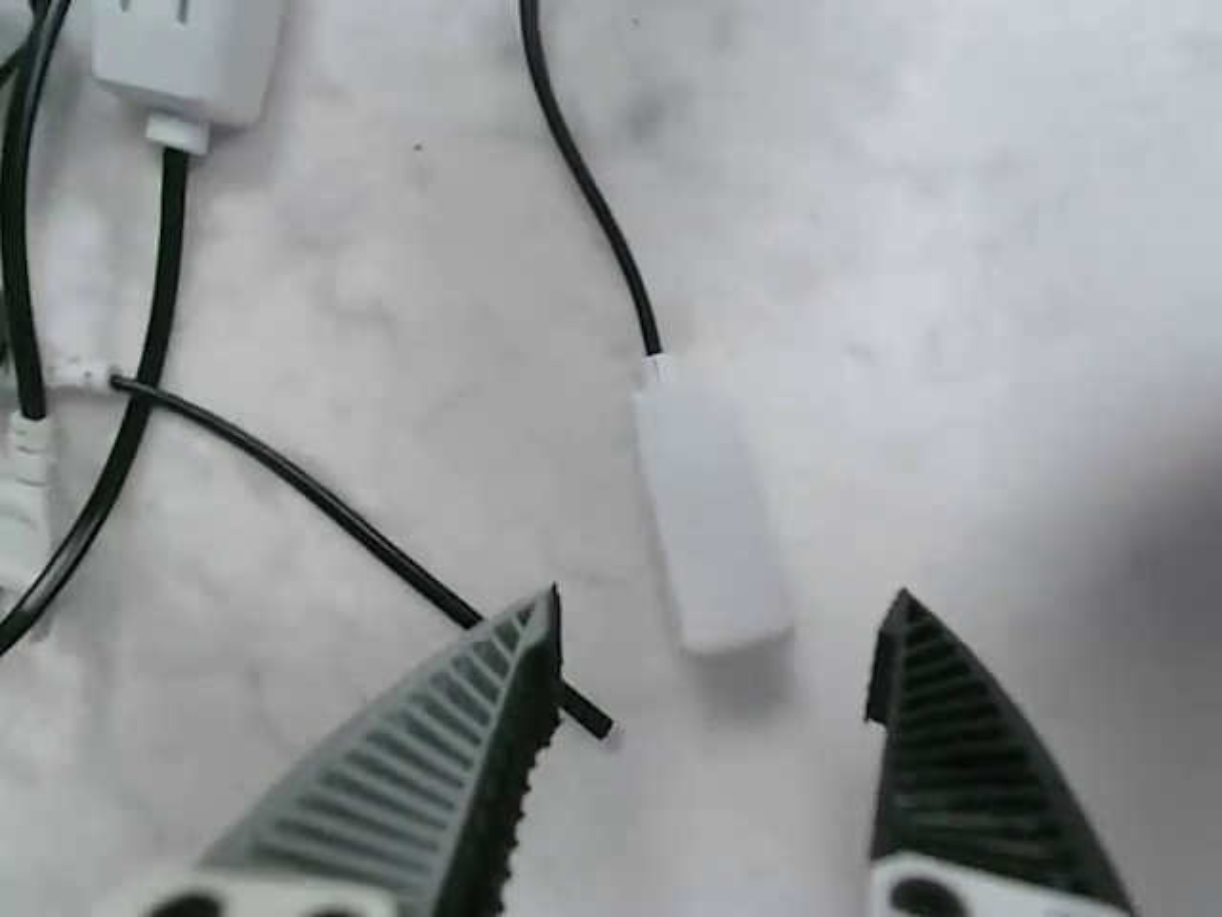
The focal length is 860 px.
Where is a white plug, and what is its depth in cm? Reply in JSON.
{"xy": [188, 58], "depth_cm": 16.8}
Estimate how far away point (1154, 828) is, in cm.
17.3
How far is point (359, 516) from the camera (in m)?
0.191
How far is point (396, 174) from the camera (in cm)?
18.4
